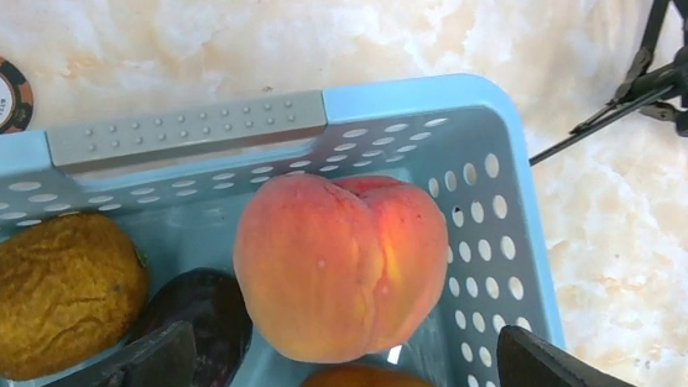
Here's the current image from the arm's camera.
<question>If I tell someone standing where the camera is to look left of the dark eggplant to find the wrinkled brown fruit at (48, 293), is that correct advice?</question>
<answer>Yes.</answer>
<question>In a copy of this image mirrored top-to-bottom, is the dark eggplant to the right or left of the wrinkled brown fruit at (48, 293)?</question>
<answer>Right.</answer>
